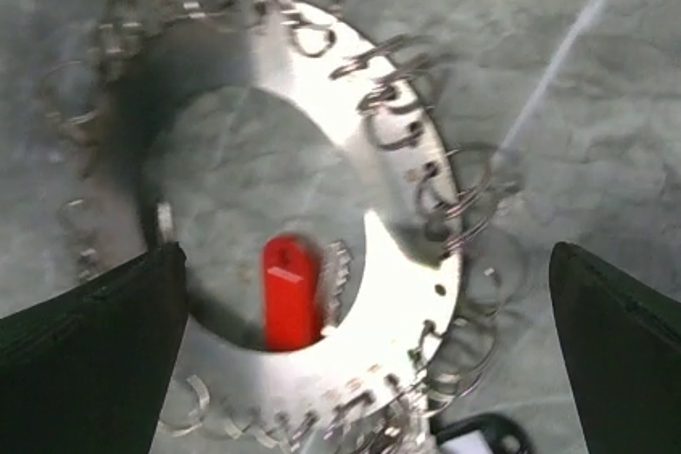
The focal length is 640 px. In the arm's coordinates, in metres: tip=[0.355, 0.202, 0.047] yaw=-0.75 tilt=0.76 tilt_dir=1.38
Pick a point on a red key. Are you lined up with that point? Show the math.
Red key: pixel (292, 316)
Where the gripper would land if lowered vertically: (423, 221)
Offset right in the picture ≈ -0.043 m
Offset up in the picture ≈ -0.036 m
Picture right, in the arm's axes = (cos(yaw), sin(yaw)) = (cos(-0.75), sin(-0.75)) = (0.732, -0.682)
Picture up, in the arm's axes = (-sin(yaw), cos(yaw)) = (0.682, 0.732)
Move = offset right × picture right + offset up × picture up = -0.043 × (0.732, -0.682) + (-0.036) × (0.682, 0.732) = (-0.056, 0.003) m
New position = tip + move = (0.355, 0.202) + (-0.056, 0.003) = (0.299, 0.205) m
Length of the move = √((-0.056)² + 0.003²) = 0.056 m
Lined up (within 0.02 m)? 0.056 ≥ 0.02, so no
